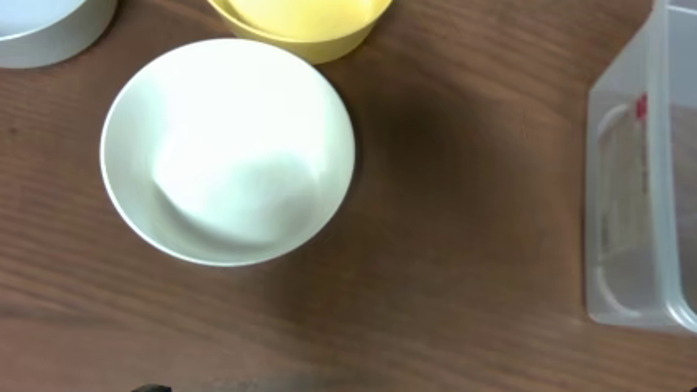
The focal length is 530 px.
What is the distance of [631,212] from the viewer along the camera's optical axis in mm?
255

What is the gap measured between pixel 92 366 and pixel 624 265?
27.8cm

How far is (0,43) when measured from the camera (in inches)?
11.09

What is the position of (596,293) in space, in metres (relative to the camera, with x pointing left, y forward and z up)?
(-0.147, 0.294, -0.058)

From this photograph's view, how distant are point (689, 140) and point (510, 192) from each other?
0.14m

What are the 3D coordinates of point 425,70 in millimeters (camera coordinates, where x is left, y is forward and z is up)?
(-51, 346, 81)

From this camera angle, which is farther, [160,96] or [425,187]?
[425,187]

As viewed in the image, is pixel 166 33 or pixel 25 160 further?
pixel 166 33

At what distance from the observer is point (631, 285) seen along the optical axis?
9.84 inches

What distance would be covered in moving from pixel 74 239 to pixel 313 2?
200 mm

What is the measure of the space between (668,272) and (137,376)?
10.39 inches

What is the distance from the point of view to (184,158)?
0.31m

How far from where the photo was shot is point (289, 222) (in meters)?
0.31

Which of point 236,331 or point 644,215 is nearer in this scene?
point 644,215

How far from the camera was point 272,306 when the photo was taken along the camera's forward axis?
0.968 ft

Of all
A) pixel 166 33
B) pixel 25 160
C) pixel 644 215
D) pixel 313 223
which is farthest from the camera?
pixel 166 33

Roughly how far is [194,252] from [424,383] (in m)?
0.14

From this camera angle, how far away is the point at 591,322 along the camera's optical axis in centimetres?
30.4

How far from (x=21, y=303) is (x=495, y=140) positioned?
280mm

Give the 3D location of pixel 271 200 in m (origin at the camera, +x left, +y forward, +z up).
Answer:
(0.043, 0.310, -0.003)

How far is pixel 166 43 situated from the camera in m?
0.34

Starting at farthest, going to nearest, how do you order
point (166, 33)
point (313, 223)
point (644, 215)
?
point (166, 33) → point (313, 223) → point (644, 215)

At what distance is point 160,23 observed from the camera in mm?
341
